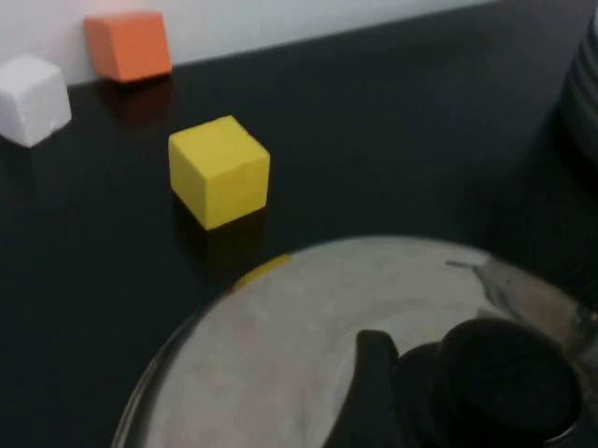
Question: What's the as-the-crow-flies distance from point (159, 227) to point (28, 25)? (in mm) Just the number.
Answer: 145

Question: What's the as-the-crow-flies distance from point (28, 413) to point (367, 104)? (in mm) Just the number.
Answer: 284

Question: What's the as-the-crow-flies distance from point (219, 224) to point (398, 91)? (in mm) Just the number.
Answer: 193

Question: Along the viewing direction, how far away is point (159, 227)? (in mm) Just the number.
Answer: 292

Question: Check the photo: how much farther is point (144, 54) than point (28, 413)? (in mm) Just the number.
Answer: 149

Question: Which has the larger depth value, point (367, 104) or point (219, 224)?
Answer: point (367, 104)

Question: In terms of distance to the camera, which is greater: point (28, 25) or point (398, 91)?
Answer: point (398, 91)

